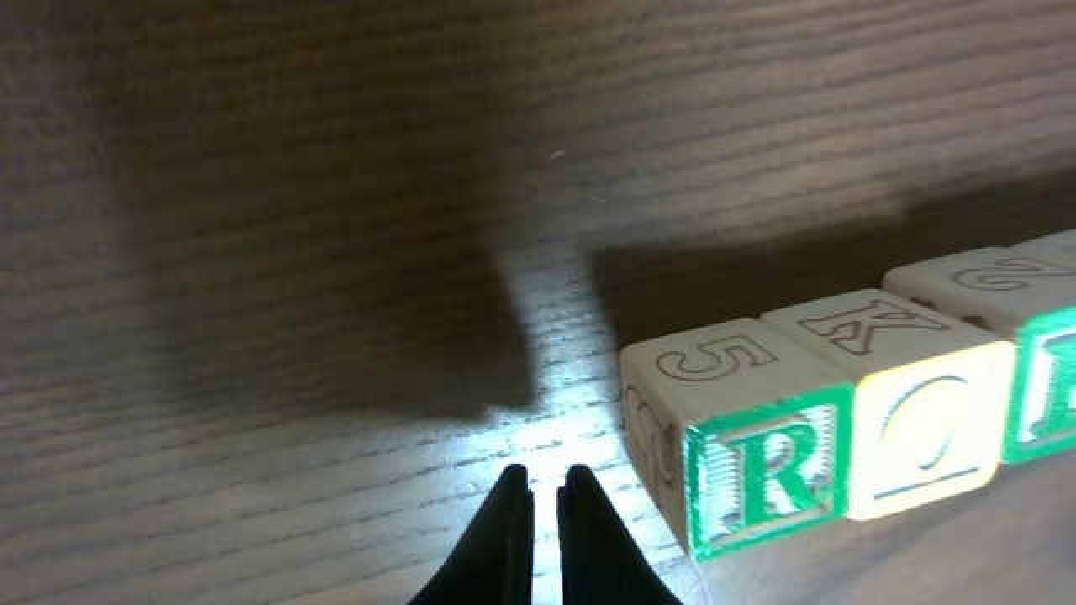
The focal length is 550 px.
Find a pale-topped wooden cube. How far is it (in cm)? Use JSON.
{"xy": [928, 367], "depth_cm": 8.8}
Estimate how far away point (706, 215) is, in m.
0.10
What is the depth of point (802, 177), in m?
0.11
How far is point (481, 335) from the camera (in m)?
0.10
